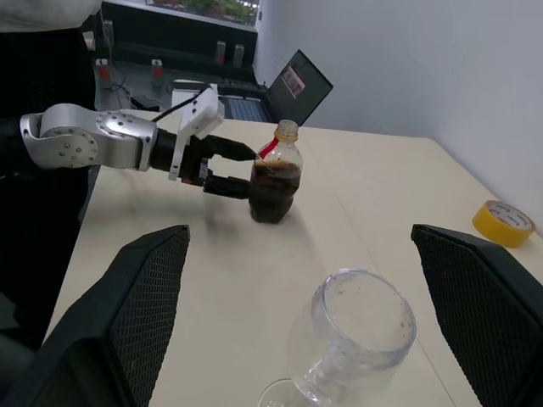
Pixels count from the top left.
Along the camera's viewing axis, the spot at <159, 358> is 3.0 inches out.
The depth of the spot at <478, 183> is 29.9 inches.
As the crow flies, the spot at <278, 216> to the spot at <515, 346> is 17.4 inches.
